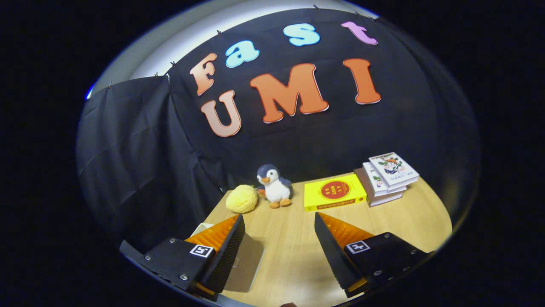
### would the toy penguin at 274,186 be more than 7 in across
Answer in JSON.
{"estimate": false}

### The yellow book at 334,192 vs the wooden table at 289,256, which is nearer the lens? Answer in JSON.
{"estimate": "wooden table"}

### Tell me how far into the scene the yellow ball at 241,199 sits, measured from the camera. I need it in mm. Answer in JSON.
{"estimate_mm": 601}

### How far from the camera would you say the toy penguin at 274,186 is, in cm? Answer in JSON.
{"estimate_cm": 60.9}

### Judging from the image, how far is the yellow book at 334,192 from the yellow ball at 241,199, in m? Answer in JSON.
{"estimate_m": 0.414}

